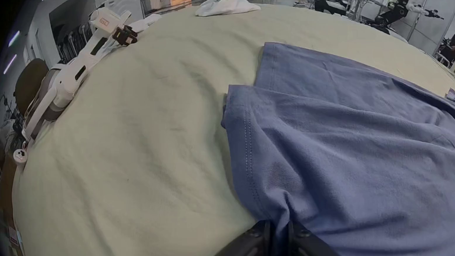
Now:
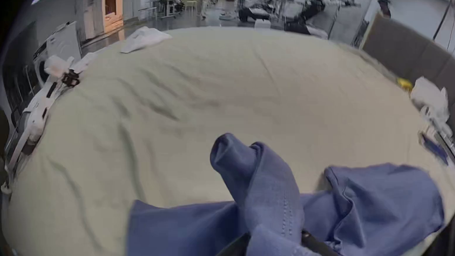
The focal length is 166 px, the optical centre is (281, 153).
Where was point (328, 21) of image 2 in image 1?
[407, 28]
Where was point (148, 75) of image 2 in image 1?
[251, 51]
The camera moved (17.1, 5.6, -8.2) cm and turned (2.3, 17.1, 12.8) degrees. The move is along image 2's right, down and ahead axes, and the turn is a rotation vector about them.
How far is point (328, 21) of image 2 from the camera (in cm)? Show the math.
Match in image 1: (407, 28)
Lens distortion: too large to triangulate
Depth ~ 278.2 cm
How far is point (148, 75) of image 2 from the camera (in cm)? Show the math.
Match in image 1: (251, 51)
Lens distortion: too large to triangulate
Depth ~ 28.6 cm
